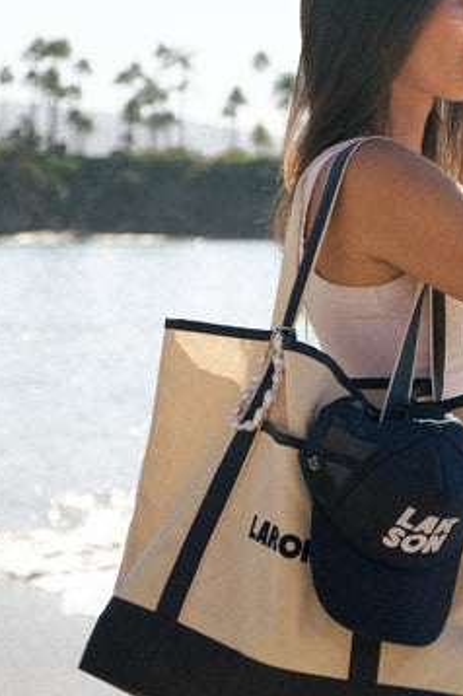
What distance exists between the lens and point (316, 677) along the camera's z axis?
1426mm

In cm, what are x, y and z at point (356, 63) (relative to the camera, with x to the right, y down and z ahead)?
(15, -34, 165)

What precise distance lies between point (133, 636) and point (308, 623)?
0.20 meters

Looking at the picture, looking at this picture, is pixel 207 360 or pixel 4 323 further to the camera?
pixel 4 323

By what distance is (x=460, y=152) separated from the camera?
1905 mm

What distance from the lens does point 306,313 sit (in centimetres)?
163

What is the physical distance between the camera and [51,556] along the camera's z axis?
23.7ft

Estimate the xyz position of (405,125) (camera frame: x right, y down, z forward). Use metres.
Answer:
(0.22, -0.28, 1.70)

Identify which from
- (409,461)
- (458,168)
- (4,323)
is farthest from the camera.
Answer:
(4,323)

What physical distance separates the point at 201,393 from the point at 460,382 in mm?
294

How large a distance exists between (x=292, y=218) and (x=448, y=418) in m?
0.28

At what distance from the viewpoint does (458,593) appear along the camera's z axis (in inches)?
56.7

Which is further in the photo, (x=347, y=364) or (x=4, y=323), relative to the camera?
(x=4, y=323)

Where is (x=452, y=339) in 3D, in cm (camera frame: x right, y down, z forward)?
(25, -1, 155)

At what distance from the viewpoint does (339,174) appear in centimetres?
148

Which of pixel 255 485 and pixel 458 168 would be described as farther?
pixel 458 168

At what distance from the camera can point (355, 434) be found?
1377mm

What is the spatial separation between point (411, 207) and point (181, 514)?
410mm

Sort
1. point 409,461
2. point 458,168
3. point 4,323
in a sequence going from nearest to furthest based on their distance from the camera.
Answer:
point 409,461 → point 458,168 → point 4,323

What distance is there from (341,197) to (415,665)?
500 millimetres

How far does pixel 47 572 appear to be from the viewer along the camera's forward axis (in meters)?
6.75

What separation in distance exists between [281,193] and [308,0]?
36 centimetres

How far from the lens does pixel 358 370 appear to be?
1.57 m
